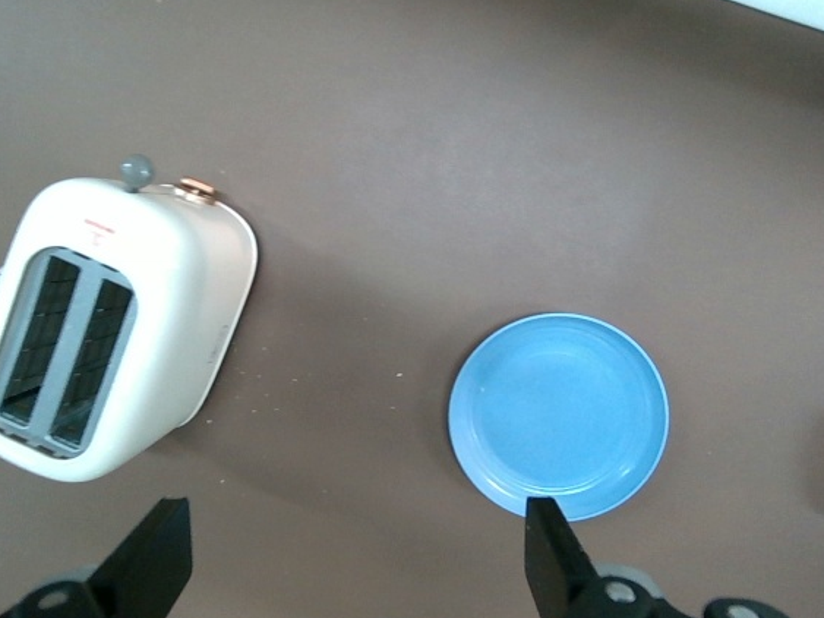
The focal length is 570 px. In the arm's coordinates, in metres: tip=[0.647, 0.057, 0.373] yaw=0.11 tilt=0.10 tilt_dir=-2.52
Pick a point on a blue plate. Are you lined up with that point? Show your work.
Blue plate: at (558, 404)
Going straight down, the gripper lands at: (421, 303)
Gap right in the image ≈ 0.129 m
Gap up in the image ≈ -0.098 m
Image right, in the arm's axes = (cos(yaw), sin(yaw)) = (cos(0.11), sin(0.11)) = (0.994, 0.110)
Image up, in the arm's axes = (-sin(yaw), cos(yaw)) = (-0.110, 0.994)
Move = gap right × image right + gap up × image up = 0.129 × (0.994, 0.110) + (-0.098) × (-0.110, 0.994) = (0.139, -0.083) m
Target = tip + move = (0.647, 0.057) + (0.139, -0.083) = (0.786, -0.026) m
Length of the move = √(0.139² + (-0.083)²) = 0.162 m
Lined up (within 0.02 m)? 0.162 ≥ 0.02, so no
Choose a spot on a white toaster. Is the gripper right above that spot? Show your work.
White toaster: at (125, 277)
Going straight down, the gripper lands at: (421, 303)
Gap right in the image ≈ -0.199 m
Gap up in the image ≈ 0.046 m
Image right, in the arm's axes = (cos(yaw), sin(yaw)) = (cos(0.11), sin(0.11)) = (0.994, 0.110)
Image up, in the arm's axes = (-sin(yaw), cos(yaw)) = (-0.110, 0.994)
Move = gap right × image right + gap up × image up = -0.199 × (0.994, 0.110) + 0.046 × (-0.110, 0.994) = (-0.203, 0.024) m
Target = tip + move = (0.647, 0.057) + (-0.203, 0.024) = (0.444, 0.081) m
Length of the move = √((-0.203)² + 0.024²) = 0.204 m
Lined up (within 0.02 m)? 0.204 ≥ 0.02, so no
